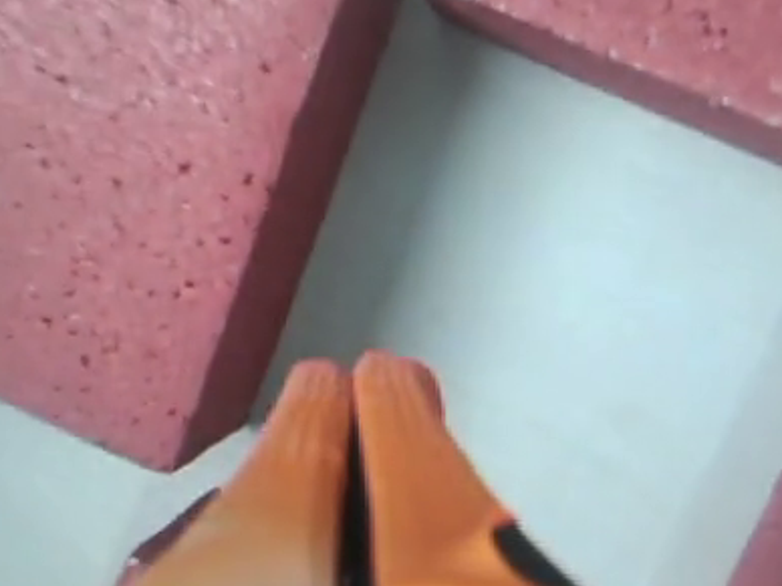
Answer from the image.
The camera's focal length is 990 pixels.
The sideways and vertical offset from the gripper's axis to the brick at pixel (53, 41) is 6.0 centimetres left and 2.6 centimetres up.
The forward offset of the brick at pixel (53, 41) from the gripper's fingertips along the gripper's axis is 9.6 centimetres.
